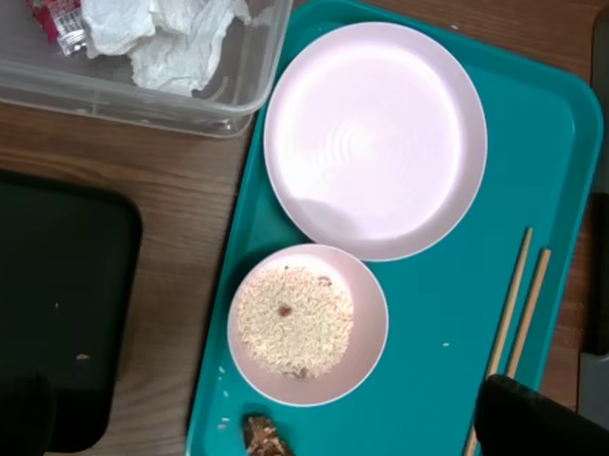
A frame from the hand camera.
How far does the camera sit from point (491, 76)? Roughly is fine.

401mm

Let me know whether point (491, 68) is farther from the camera than 200mm.

yes

Which is closer: point (29, 147), point (447, 155)?

point (29, 147)

Taking depth into account, what's the distance between point (447, 155) and point (29, 147)? Roughly is fine.

331mm

How far is point (350, 406) from me, looking through this camera? Roughly is fine.

383mm

How far back from the lens is point (288, 110)? Roughly is fine.

347mm

